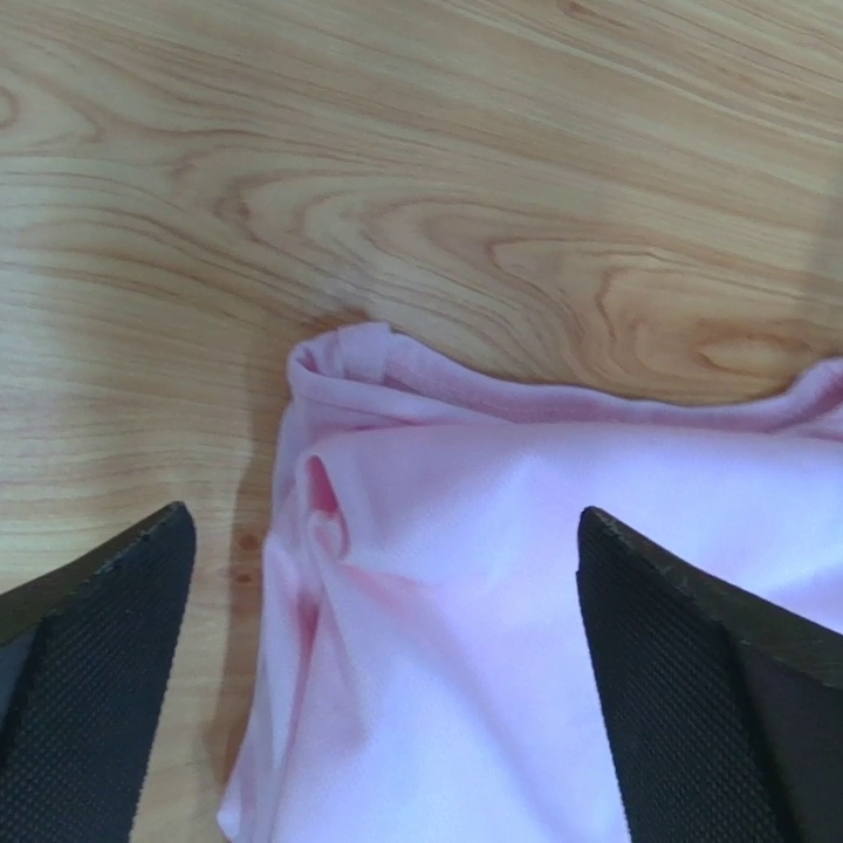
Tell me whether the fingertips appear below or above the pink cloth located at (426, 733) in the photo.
above

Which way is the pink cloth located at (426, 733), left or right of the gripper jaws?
right

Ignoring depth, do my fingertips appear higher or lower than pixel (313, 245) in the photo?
lower

